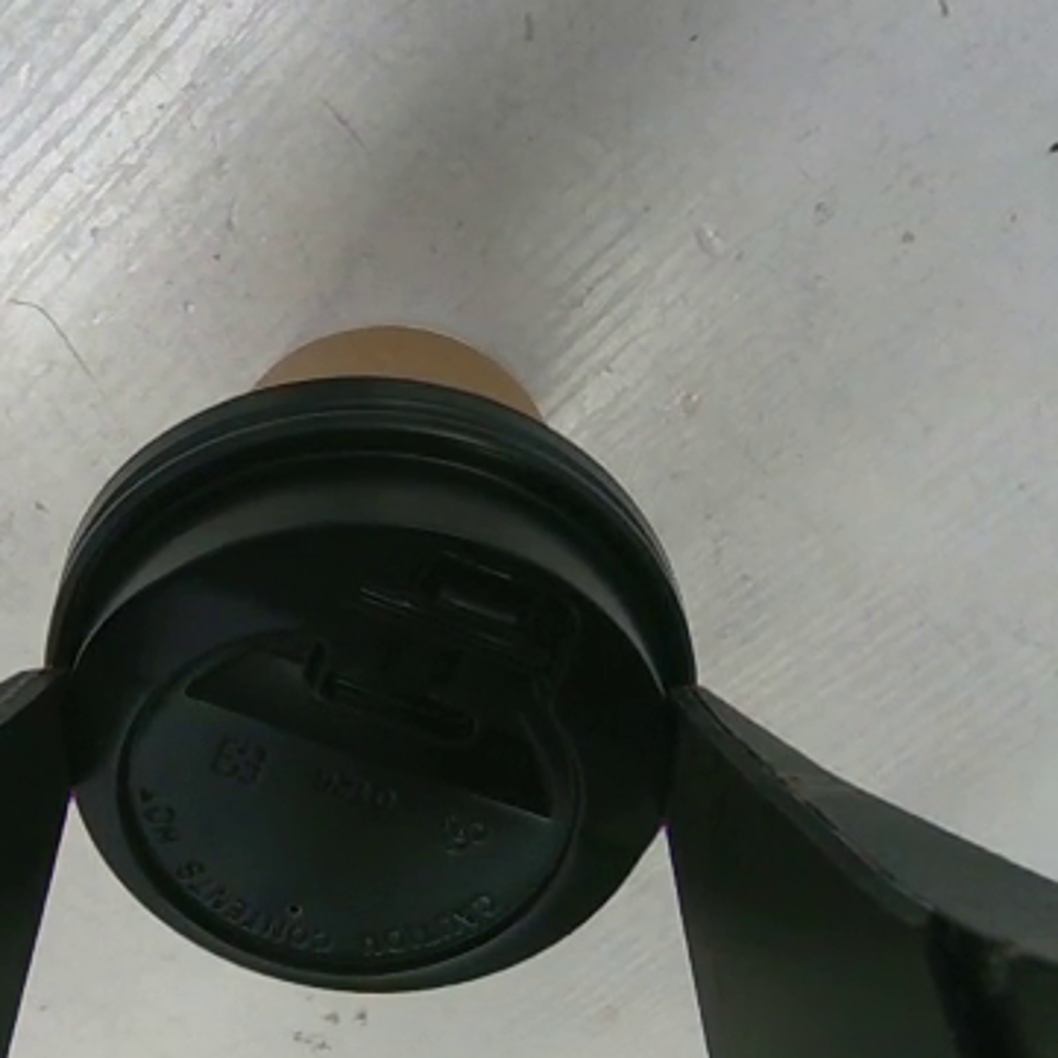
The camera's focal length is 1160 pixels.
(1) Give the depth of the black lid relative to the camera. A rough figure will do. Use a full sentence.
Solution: The camera sees the black lid at a depth of 13 cm.
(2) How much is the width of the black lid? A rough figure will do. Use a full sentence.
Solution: To fit around the black lid, the fingers should spread 7 cm.
